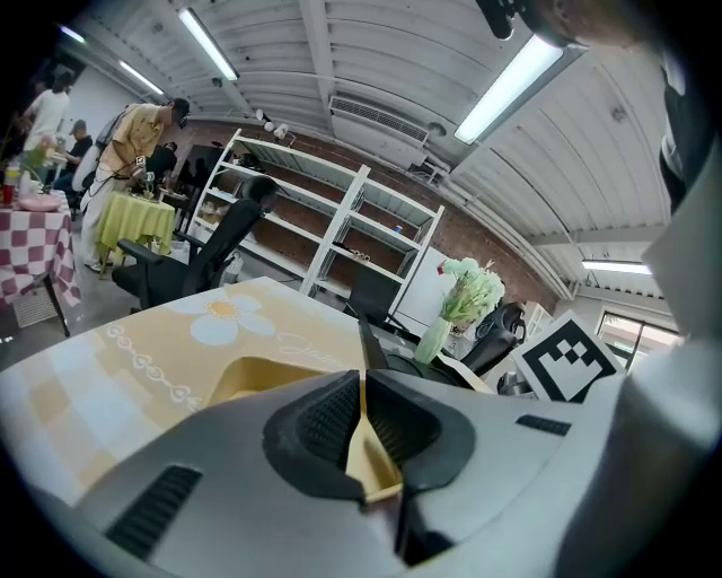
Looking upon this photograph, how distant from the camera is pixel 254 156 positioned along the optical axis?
183.0 centimetres

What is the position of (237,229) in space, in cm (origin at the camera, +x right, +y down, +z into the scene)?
(-63.5, -30.4, 73.4)

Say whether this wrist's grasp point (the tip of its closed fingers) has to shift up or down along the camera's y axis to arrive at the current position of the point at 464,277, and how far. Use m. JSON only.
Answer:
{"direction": "up", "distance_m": 0.081}

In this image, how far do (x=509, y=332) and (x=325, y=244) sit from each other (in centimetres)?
171.4

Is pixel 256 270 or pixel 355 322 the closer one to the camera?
pixel 355 322

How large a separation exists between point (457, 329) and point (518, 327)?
1.547m

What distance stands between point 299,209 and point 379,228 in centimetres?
135.0

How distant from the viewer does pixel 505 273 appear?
253.7 cm

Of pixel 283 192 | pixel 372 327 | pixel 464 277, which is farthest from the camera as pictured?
pixel 283 192

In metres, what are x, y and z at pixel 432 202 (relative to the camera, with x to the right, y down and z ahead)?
(1.096, -1.336, 2.357)

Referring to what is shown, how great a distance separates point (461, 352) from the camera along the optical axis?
1823 mm

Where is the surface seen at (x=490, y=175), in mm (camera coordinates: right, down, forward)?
(1756, -1554, 1744)

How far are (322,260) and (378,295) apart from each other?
29.06 inches

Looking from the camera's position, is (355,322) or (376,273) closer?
(355,322)

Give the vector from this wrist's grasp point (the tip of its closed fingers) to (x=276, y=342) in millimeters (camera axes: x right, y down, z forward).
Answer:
(-136, 28, 126)

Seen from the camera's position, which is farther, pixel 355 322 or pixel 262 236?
pixel 262 236

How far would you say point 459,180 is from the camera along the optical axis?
7.183 feet

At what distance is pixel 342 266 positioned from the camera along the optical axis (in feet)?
7.932

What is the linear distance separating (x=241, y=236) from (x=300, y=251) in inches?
60.43

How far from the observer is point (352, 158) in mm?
2251

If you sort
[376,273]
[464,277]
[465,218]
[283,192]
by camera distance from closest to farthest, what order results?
[464,277], [376,273], [283,192], [465,218]

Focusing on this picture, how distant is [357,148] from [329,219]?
1.179 m

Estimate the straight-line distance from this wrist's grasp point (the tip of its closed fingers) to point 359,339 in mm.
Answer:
295

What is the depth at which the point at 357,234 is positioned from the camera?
2.381 m

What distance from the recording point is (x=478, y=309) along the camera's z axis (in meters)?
0.360

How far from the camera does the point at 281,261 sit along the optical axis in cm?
191.0

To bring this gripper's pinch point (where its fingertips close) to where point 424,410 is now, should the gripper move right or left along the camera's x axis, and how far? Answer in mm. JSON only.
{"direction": "right", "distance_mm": 18}
